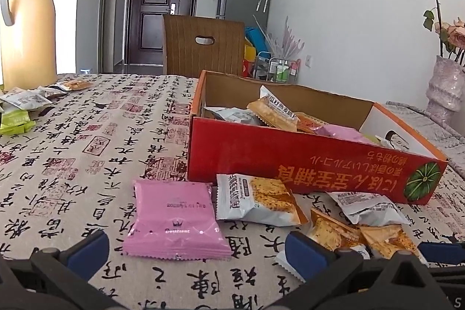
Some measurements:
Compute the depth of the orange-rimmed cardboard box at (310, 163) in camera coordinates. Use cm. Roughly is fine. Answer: The camera is 25 centimetres from the orange-rimmed cardboard box at (310, 163).
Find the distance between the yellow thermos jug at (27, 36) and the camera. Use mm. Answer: Depth: 453 millimetres.
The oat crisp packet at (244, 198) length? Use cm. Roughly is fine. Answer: Maybe 7 centimetres.
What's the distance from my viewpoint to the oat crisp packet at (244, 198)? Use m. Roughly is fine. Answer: Its depth is about 0.22 metres.
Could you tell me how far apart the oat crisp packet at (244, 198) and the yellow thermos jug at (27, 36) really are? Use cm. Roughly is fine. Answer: About 55 centimetres apart.
